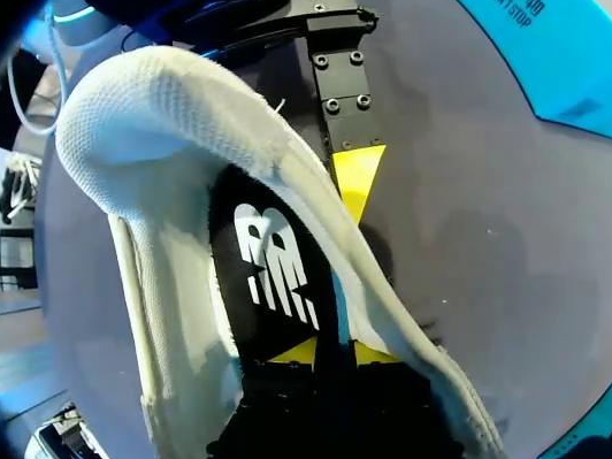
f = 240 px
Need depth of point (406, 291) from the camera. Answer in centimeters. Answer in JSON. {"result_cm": 12.9}
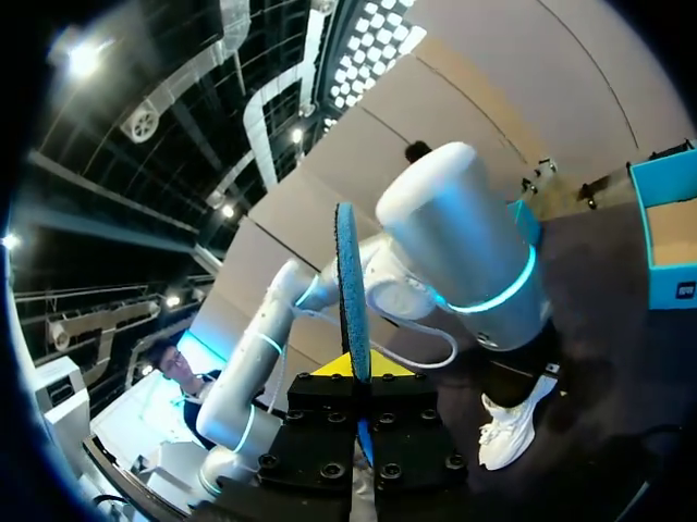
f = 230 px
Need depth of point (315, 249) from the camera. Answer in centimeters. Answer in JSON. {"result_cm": 175.6}
